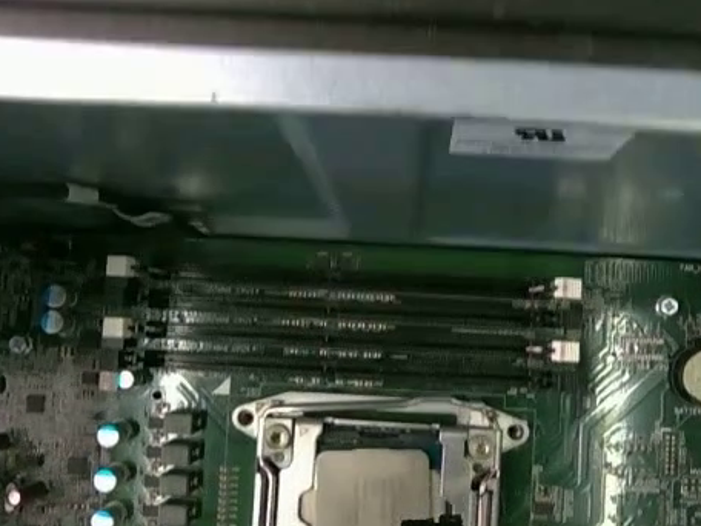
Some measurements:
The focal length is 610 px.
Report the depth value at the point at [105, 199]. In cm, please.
18.5
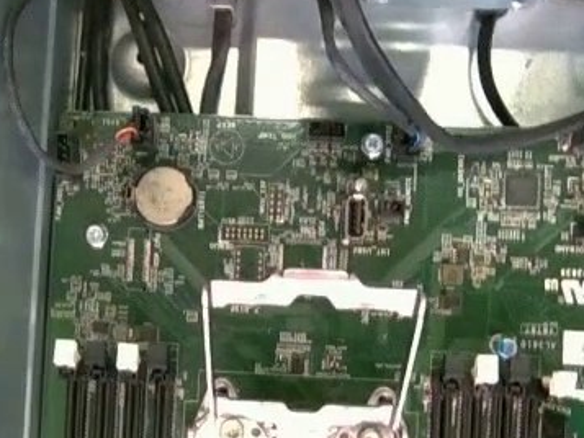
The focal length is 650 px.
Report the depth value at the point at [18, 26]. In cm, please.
19.8
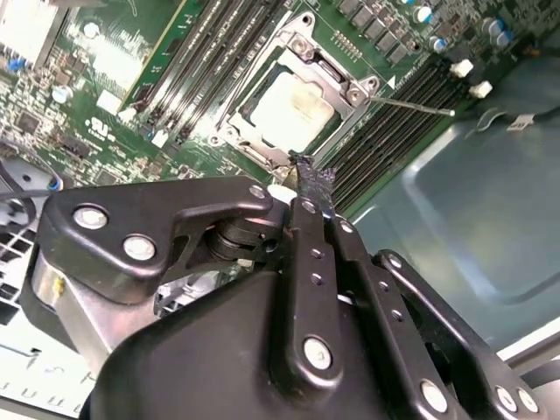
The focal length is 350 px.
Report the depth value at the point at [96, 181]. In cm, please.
25.1
